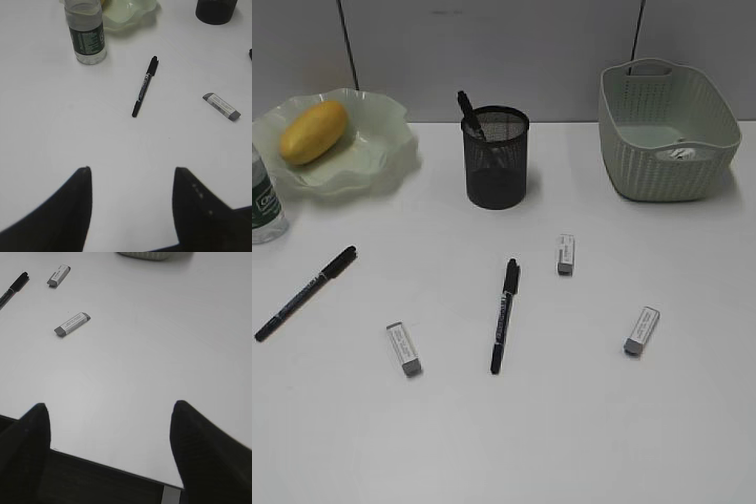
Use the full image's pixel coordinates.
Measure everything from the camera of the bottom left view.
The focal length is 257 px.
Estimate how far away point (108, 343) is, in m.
0.409
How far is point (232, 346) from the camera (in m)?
0.402
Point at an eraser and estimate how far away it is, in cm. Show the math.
Position in the image: (71, 323)
Opposite edges: (56, 334), (87, 314)
Size in pixels = √((87 - 56)² + (334 - 314)²) = 37 px
Physical size ≈ 6.2 cm
Depth = focal length × physical size / size in pixels = 257 × 6.2 / 37 = 43.1 cm
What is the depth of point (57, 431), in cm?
33.7
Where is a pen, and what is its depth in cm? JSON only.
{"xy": [2, 299], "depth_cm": 44.9}
